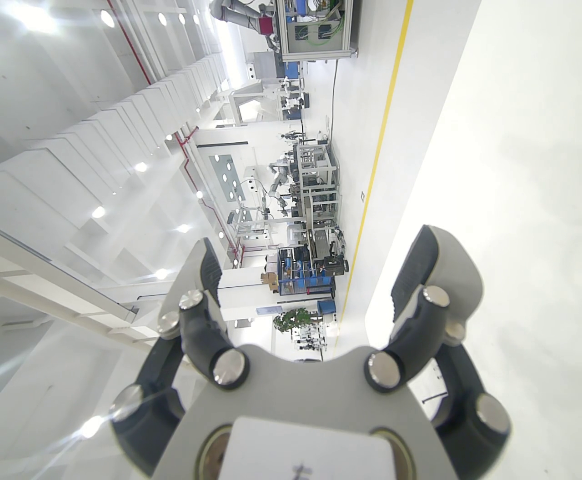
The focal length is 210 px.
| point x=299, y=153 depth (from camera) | 4.27 m. |
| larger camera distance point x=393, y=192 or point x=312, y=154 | Point x=312, y=154. |
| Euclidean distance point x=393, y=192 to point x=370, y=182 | 0.57 m. |
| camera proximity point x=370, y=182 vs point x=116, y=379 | Point x=370, y=182. |
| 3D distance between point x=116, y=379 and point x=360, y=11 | 7.34 m. |
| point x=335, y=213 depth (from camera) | 4.71 m. |
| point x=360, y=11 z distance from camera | 2.25 m. |
